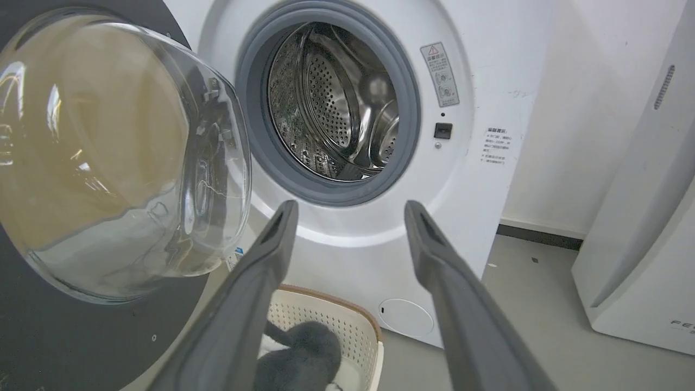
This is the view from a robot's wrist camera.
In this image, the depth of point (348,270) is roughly 54.8 cm.
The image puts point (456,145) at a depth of 37.2 cm.
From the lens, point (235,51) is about 44.8 cm away.
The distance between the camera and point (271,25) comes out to 40.0 cm.
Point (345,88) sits 78.4 cm from the camera.
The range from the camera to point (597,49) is 62.2 cm.
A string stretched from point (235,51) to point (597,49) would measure 82.3 cm.
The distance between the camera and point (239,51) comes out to 44.6 cm.
